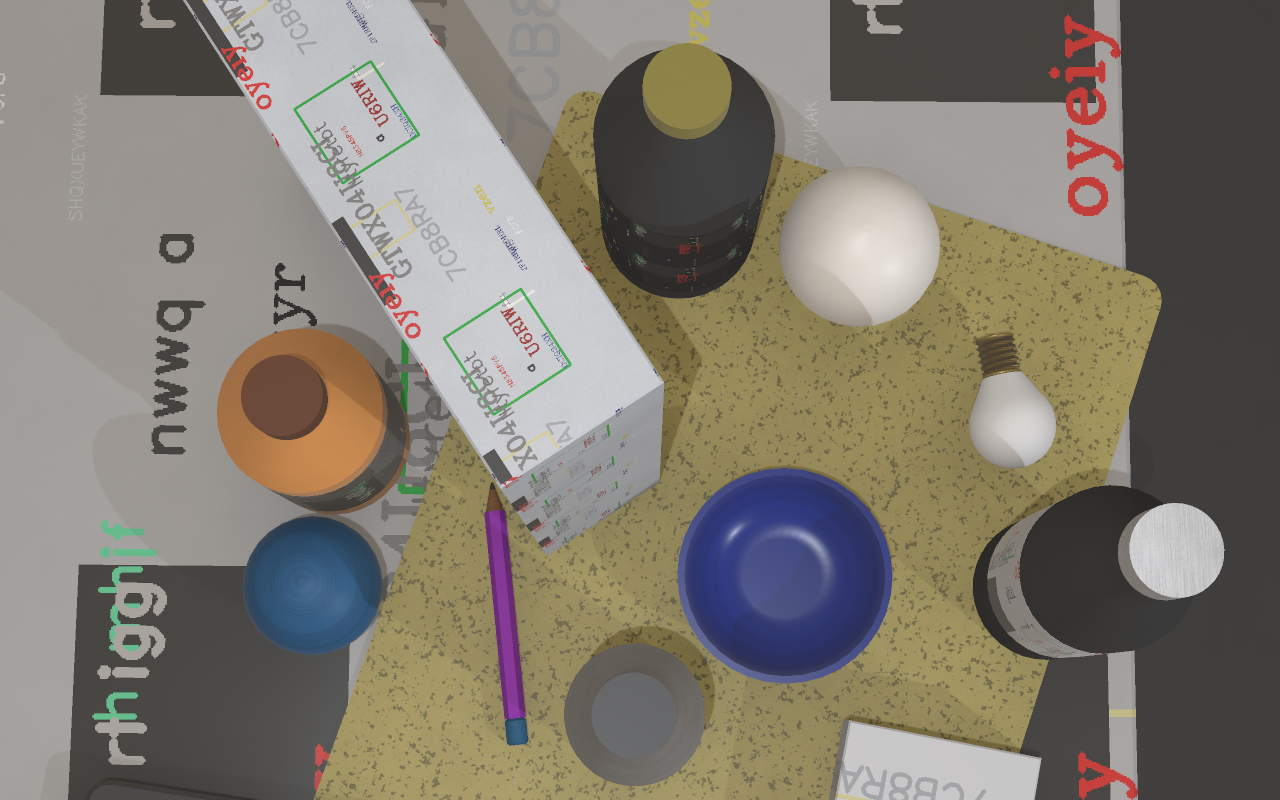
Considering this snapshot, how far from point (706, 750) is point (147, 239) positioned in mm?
326

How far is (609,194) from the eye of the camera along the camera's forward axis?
79.8cm

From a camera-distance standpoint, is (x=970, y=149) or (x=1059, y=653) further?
(x=970, y=149)

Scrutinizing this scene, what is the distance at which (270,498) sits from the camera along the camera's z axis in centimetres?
91.5

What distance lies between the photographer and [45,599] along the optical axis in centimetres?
90.9

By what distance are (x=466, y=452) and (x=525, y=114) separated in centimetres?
15.1

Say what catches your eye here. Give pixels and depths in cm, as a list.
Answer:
- bottle (1095, 573): 72.8 cm

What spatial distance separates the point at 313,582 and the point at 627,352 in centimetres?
27.3

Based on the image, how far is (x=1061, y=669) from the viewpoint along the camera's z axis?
904 millimetres

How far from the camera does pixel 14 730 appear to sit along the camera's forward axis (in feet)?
2.959

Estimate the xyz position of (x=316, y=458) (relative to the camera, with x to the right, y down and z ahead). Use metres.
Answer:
(-0.122, 0.022, 0.809)

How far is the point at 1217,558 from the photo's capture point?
0.678 meters

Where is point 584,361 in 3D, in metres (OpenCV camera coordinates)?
(-0.016, -0.011, 0.627)

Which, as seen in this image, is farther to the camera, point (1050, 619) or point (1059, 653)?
point (1059, 653)

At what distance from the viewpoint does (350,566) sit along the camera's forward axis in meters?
0.861

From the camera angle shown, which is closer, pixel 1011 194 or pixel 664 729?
pixel 664 729

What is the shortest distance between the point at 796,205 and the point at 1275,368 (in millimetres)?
957

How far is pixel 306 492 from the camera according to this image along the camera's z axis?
82.1 cm
